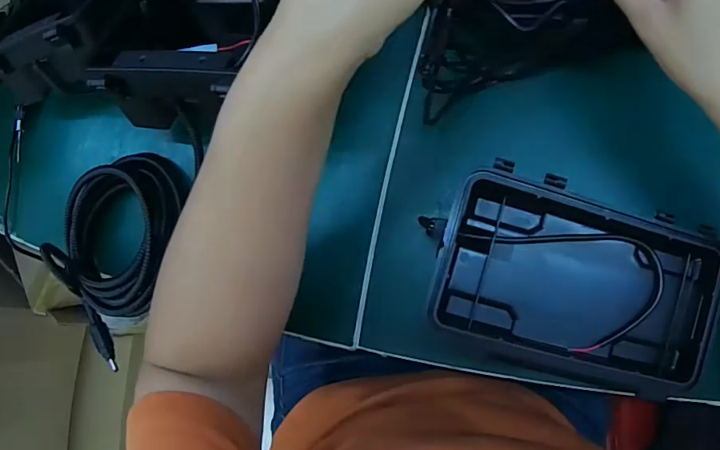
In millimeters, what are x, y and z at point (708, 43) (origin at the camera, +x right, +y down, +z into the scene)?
(161, -91, 179)

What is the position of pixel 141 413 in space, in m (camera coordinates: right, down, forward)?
(-0.123, 0.097, 0.231)

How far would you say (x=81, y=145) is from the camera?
43.7cm

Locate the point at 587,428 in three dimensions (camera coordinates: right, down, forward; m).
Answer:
(0.235, 0.224, 0.456)

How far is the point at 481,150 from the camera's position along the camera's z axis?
34.1 centimetres

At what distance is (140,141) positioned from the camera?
1.337 feet

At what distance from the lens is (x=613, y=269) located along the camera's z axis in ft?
0.924

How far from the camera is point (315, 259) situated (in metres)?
0.369

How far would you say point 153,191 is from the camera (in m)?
0.382

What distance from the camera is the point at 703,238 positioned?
0.795ft

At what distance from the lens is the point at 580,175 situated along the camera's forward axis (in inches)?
12.79

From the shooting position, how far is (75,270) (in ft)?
1.253
